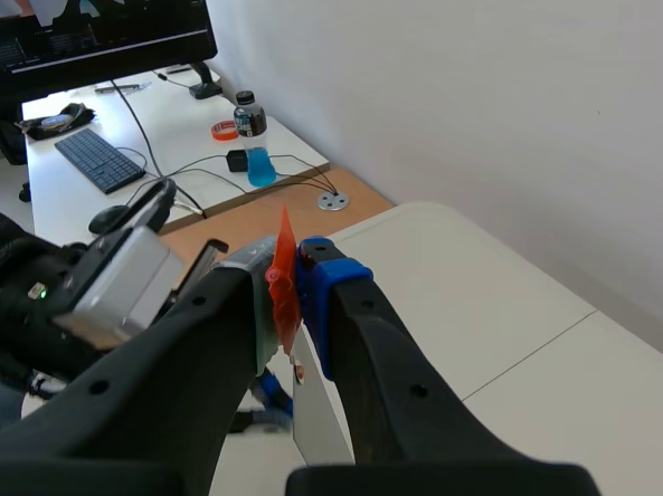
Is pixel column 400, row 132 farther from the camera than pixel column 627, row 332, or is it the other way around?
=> pixel column 400, row 132
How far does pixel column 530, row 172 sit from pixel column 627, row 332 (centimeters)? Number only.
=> 28.0
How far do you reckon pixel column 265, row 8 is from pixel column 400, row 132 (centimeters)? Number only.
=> 59.8
